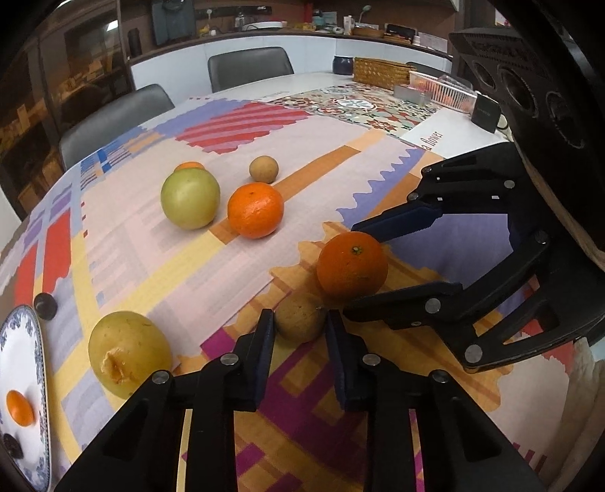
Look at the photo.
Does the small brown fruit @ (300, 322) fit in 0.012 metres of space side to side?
no
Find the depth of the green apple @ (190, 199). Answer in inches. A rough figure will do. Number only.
6
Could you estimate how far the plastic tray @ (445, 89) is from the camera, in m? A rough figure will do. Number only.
0.45
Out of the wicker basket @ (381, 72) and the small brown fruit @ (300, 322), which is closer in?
small brown fruit
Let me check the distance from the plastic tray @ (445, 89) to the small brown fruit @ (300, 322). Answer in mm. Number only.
758
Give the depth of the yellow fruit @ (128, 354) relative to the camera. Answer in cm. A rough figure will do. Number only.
8
